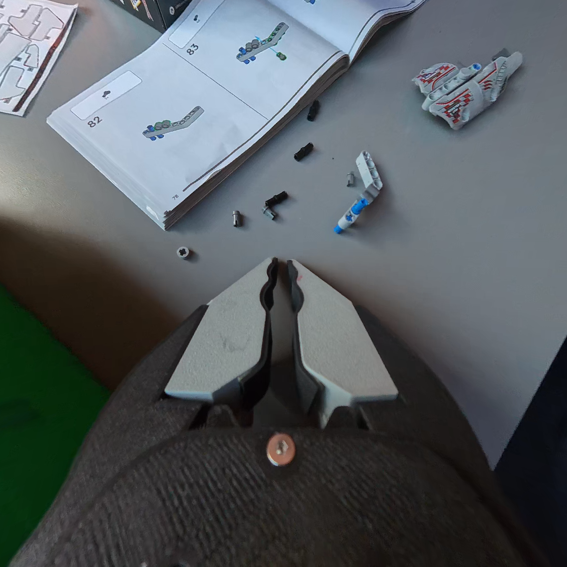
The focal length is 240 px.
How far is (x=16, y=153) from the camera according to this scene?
165 millimetres

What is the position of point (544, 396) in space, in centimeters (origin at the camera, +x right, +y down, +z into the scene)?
(16.0, 6.9, 14.6)

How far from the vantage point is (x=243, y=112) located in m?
0.174

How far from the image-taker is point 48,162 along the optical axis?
16.5 cm

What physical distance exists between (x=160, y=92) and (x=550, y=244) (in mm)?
298

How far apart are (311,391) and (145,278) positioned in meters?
0.127

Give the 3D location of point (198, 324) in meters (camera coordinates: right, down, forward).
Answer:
(-0.031, 0.015, 0.086)

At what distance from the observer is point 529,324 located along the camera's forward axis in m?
0.148

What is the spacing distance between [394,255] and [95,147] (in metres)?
0.219

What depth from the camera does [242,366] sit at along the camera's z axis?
0.071m

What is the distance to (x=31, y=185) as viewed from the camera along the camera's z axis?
0.160m

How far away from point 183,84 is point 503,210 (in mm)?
252

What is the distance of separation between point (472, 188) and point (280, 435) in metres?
0.209

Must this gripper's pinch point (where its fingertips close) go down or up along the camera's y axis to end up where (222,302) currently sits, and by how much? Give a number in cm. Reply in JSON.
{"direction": "down", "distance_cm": 2.3}

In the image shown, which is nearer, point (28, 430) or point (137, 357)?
point (28, 430)

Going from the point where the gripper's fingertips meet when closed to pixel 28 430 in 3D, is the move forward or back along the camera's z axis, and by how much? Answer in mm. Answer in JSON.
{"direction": "back", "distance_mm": 75}

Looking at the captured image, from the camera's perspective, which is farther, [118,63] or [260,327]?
[118,63]

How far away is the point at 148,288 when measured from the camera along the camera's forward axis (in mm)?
147

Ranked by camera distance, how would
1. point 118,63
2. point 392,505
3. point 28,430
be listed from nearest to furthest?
1. point 392,505
2. point 28,430
3. point 118,63

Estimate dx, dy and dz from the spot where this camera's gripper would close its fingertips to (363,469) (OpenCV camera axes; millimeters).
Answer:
(16, 52, -105)

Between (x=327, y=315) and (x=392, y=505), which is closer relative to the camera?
(x=392, y=505)

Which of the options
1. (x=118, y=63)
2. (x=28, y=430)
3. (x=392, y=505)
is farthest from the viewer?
(x=118, y=63)

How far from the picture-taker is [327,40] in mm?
194

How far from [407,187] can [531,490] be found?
197 millimetres

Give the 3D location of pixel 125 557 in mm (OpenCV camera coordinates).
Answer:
(-25, 43, 37)

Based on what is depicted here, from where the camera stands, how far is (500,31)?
21.2cm

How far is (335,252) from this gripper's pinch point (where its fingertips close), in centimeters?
3.6
